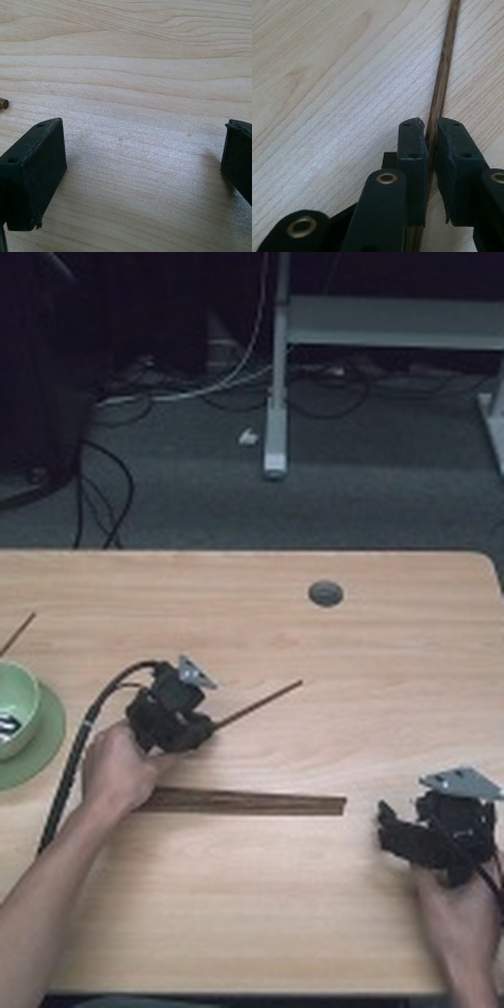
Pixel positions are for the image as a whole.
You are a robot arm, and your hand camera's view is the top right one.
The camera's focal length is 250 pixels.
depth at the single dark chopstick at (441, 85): 0.119 m
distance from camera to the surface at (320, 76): 0.129 m
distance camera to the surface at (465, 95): 0.116 m
